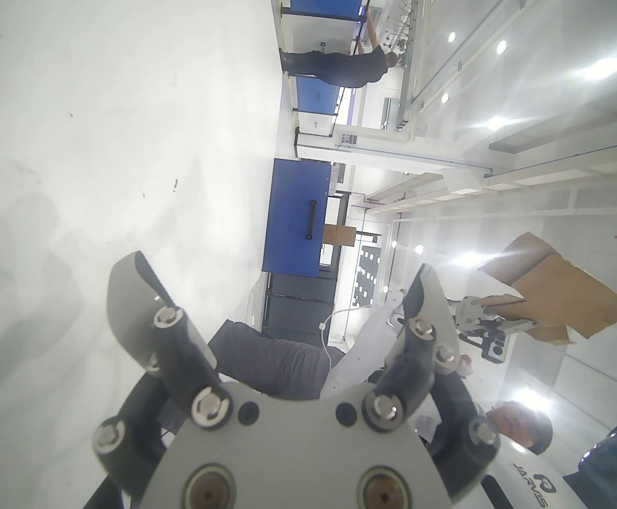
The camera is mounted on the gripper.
Prompt: What's the 3D distance point (481,99) to the carton near (545,290)? No need to be exact. Tell me briefly.
Response: Looks like 6.7 m.

Prompt: I'm wondering how far point (431,84) is from point (327,107). No need to be exact. Tell me briefly.
Response: Just about 2.6 m.

Prompt: Estimate how far from the lens point (481,99) is. No need to be exact. Tell me briefly.
Response: Roughly 4.7 m from the viewpoint.

Prompt: Distance of the carton near (545,290) from the lens? No need to be exact. Tell me briefly.
Response: Maybe 0.3 m.

Prompt: Camera-to-point (327,107) range? No need to be exact. Tell me briefly.
Response: It's roughly 5.1 m from the lens.

Prompt: Depth of point (459,167) from the viewer? No need to be exact. Tell me briefly.
Response: Somewhere near 5.9 m.

